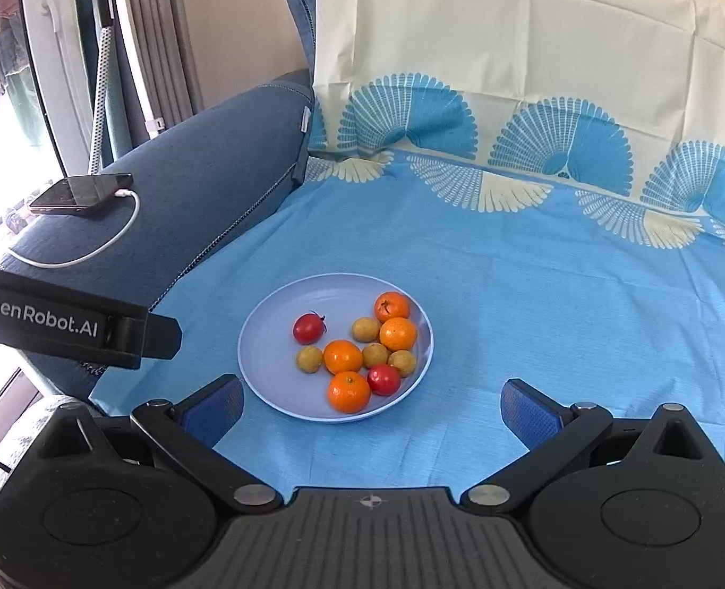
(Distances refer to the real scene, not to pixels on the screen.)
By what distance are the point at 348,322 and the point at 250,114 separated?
16.13 inches

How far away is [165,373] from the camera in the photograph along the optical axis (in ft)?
1.228

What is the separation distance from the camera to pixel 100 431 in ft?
0.234

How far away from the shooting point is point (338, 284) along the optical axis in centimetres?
45.4

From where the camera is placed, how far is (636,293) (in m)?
0.423

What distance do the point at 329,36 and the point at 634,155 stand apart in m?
0.590

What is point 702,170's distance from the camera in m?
0.487

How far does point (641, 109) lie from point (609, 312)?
391 mm

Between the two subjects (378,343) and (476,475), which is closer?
(476,475)

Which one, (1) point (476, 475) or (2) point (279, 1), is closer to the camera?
(1) point (476, 475)

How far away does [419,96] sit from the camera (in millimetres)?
618

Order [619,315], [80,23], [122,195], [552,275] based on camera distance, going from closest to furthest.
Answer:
[122,195] → [619,315] → [552,275] → [80,23]

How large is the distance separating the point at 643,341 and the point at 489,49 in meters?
0.505

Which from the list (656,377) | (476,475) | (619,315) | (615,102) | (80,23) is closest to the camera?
(476,475)

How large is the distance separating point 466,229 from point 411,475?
0.360 m

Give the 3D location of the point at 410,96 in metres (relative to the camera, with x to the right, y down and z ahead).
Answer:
(0.081, -0.341, 0.622)

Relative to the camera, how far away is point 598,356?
1.196ft

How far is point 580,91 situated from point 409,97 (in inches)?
11.76

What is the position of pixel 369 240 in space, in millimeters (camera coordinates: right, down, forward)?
(9, -74, 539)

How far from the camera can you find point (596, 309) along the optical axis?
16.25 inches

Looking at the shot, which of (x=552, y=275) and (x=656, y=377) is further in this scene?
(x=552, y=275)

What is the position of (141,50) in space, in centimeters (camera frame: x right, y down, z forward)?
(-53.3, -57.8, 70.7)

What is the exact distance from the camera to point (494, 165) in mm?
645
